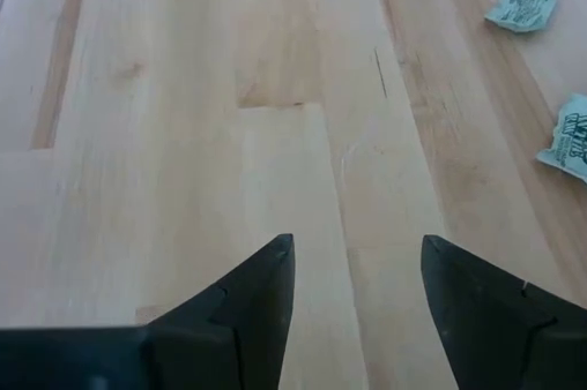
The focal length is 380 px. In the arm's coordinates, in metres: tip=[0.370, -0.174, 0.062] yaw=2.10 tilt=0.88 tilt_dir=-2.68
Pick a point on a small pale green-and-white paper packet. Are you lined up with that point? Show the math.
Small pale green-and-white paper packet: at (580, 154)
Going straight down, the gripper lands at: (340, 293)
Error right in the image ≈ 0.115 m
Error up in the image ≈ 0.065 m
Image right, in the arm's axes = (cos(yaw), sin(yaw)) = (cos(2.10), sin(2.10)) = (-0.505, 0.863)
Image up, in the arm's axes = (-sin(yaw), cos(yaw)) = (-0.863, -0.505)
Move = error right · image right + error up · image up = 0.115 · (-0.505, 0.863) + 0.065 · (-0.863, -0.505) = (-0.114, 0.066) m
Goal = tip + move = (0.370, -0.174) + (-0.114, 0.066) = (0.256, -0.108) m
Length of the move = √((-0.114)² + 0.066²) = 0.132 m
Lined up (within 0.02 m)? 0.132 ≥ 0.02, so no
